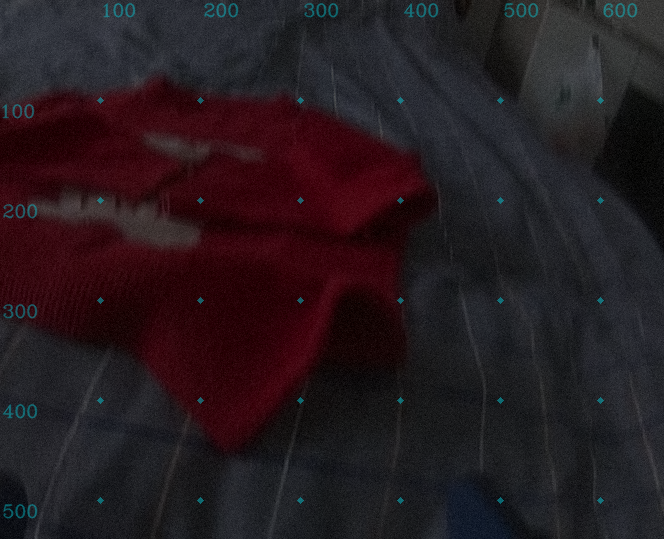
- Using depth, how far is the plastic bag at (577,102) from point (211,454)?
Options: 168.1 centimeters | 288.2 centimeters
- 168.1 centimeters
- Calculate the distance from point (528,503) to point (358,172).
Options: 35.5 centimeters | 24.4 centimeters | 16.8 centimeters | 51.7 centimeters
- 24.4 centimeters
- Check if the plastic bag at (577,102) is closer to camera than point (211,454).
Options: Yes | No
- No
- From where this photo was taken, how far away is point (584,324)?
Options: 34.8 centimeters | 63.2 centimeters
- 34.8 centimeters
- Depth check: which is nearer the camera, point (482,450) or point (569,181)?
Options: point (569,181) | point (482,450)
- point (482,450)
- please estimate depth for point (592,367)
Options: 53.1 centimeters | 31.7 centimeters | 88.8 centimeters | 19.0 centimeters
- 31.7 centimeters
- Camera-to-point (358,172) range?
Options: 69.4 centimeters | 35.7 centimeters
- 35.7 centimeters
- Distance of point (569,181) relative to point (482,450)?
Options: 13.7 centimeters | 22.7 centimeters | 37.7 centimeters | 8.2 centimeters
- 37.7 centimeters
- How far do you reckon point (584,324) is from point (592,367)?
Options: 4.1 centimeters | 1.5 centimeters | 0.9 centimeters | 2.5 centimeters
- 4.1 centimeters
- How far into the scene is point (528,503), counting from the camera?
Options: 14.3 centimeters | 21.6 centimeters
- 21.6 centimeters
